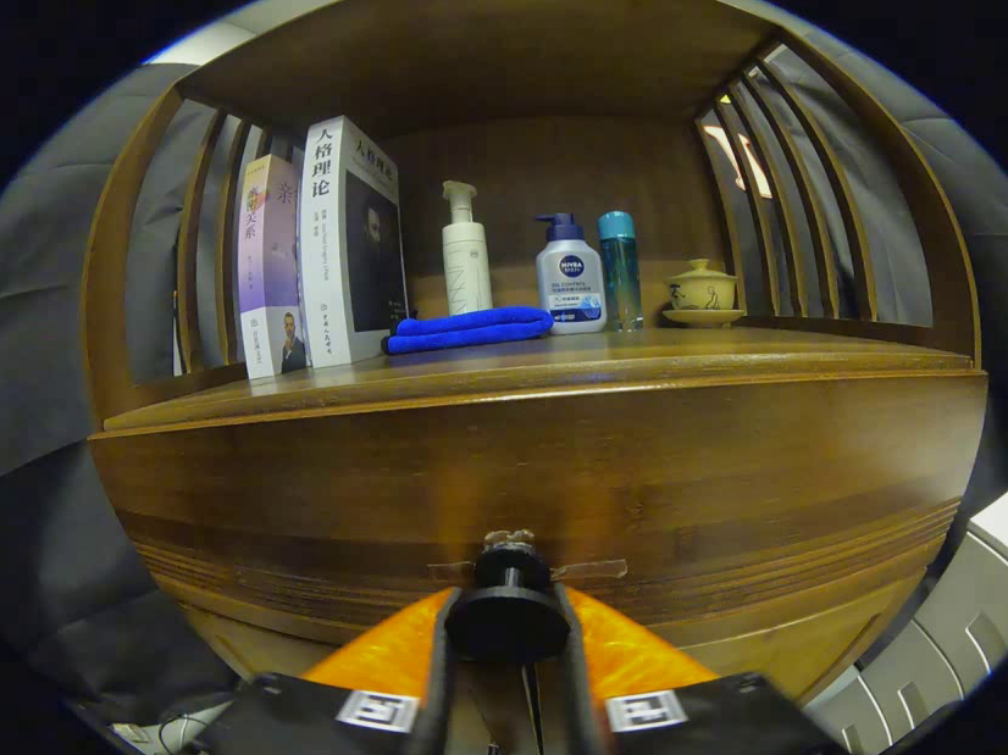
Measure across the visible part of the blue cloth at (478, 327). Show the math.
Physical size ≈ 13.4 cm
Edges: (386, 338), (551, 319)
Apparent size = √((551 - 386)² + (338 - 319)²) = 166 px
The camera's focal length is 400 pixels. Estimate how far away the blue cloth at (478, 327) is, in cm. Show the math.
Distance from the camera = focal length × physical size / apparent size = 400 × 13.4 / 166 = 32.3 cm
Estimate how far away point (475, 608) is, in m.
0.106
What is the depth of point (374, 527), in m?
0.140
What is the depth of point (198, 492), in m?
0.143
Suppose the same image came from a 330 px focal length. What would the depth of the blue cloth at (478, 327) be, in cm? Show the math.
Distance from the camera = focal length × physical size / apparent size = 330 × 13.4 / 166 = 26.6 cm
